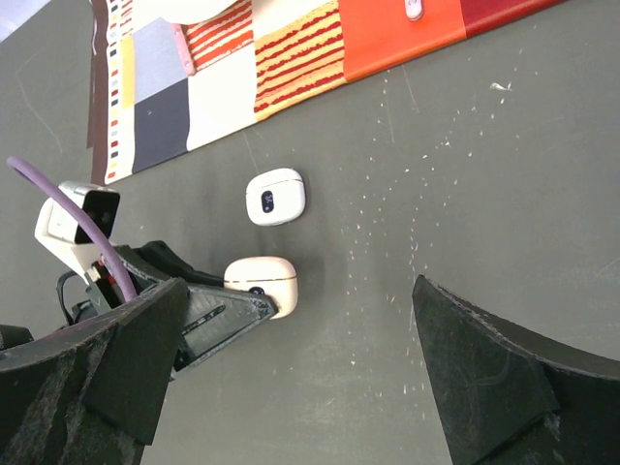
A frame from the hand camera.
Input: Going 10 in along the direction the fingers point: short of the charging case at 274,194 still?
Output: no
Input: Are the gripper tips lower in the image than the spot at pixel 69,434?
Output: no
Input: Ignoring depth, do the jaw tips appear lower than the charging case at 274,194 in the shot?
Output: yes
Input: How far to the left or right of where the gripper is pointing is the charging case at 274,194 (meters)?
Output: left: 0.024 m
